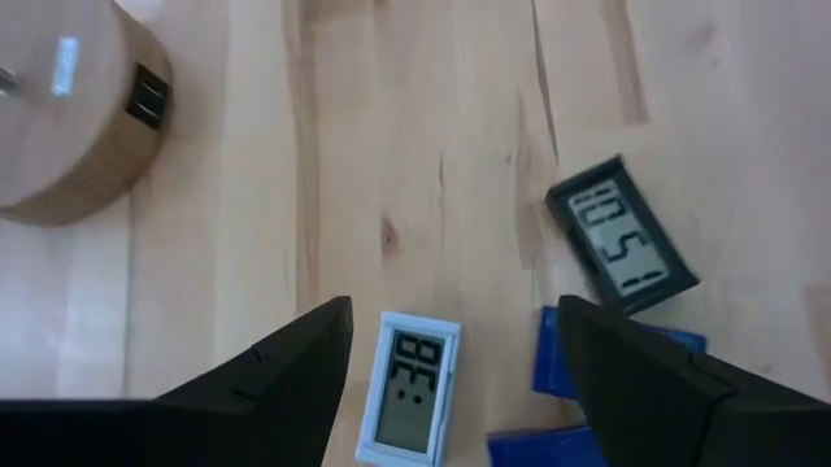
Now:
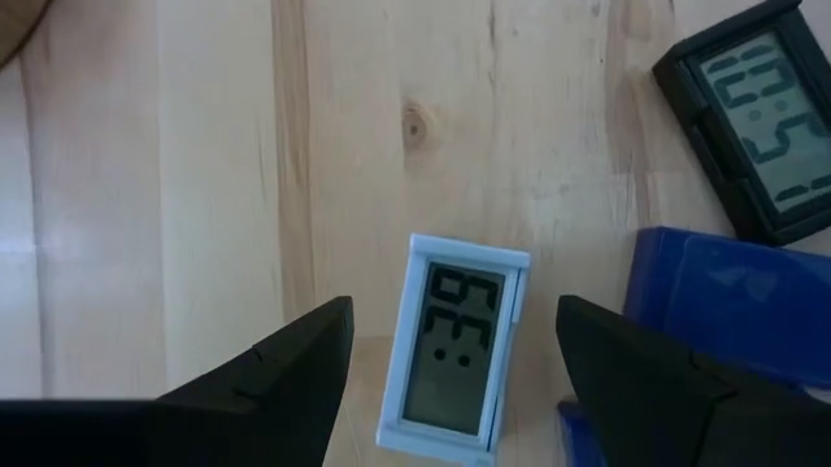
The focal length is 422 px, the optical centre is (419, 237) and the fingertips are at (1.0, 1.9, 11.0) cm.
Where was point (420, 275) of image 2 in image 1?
[388, 339]
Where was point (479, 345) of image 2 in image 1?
[428, 388]
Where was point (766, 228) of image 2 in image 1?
[615, 307]
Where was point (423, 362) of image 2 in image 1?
[390, 400]
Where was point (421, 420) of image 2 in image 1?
[387, 443]
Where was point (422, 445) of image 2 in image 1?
[388, 460]
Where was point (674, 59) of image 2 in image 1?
[553, 195]
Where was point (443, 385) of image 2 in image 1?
[403, 417]
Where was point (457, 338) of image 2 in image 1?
[412, 383]
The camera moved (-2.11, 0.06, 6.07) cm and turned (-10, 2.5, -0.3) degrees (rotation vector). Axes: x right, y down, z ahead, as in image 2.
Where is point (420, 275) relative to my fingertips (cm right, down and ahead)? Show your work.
Same point in image 1: (388, 339)
Lens distortion: small
Without the rotation = (388, 339) rotated by (10, -2.5, 0.3) degrees = (370, 264)
Parallax in x = 370 - 420 = -50 px
Pixels from centre = 370 - 419 = -49 px
Depth = (focal length * move right - pixels from centre * move ahead) / parallax = (422 * (-2.11) - (-49) * 6.07) / (-50) = (-890.42 - (-297.43)) / (-50) = -592.99 / (-50) = 11.9 cm
Right of the camera = (x - centre x) * depth / focal length = (420 - 419) * 11.9 / 422 = 0.0 cm
Down from the camera = (y - centre y) * depth / focal length = (275 - 237) * 11.9 / 422 = 1.1 cm
From the fingertips = (right, down, depth) - fingertips = (0.0, 1.1, 11.9) - (1.0, 1.9, 11.0) = (-1.0, -0.8, 0.9) cm
Between the fingers? maybe
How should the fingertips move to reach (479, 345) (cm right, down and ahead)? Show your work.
Same point in image 1: (428, 388)
Lens distortion: small
Without the rotation = (428, 388) rotated by (10, -2.5, 0.3) degrees = (409, 309)
Parallax in x = 409 - 479 = -70 px
Pixels from centre = 409 - 419 = -10 px
Depth = (focal length * move right - pixels from centre * move ahead) / parallax = (422 * (-2.11) - (-10) * 6.07) / (-70) = (-890.42 - (-60.7)) / (-70) = -829.72 / (-70) = 11.9 cm
Right of the camera = (x - centre x) * depth / focal length = (479 - 419) * 11.9 / 422 = 1.7 cm
Down from the camera = (y - centre y) * depth / focal length = (345 - 237) * 11.9 / 422 = 3.0 cm
From the fingertips = (right, down, depth) - fingertips = (1.7, 3.0, 11.9) - (1.0, 1.9, 11.0) = (0.7, 1.1, 0.9) cm
Between the fingers? maybe
